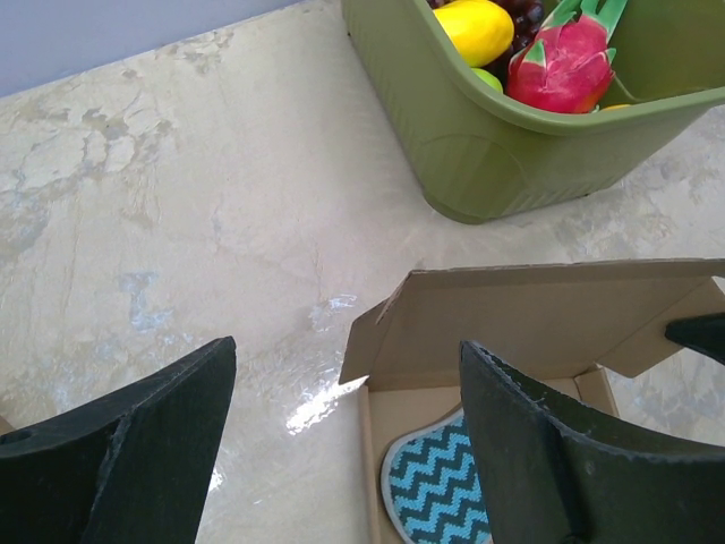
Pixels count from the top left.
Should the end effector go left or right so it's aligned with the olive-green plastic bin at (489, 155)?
Hmm, right.

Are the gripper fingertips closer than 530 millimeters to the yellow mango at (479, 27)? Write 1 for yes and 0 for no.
1

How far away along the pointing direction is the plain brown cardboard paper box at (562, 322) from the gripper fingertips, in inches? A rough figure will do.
About 3 inches.

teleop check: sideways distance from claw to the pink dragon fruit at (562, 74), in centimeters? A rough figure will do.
18 centimeters to the right.

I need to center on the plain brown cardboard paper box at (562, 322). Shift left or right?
Right, I think.

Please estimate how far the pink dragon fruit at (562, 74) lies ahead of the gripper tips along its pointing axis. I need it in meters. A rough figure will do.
Something like 0.32 meters.

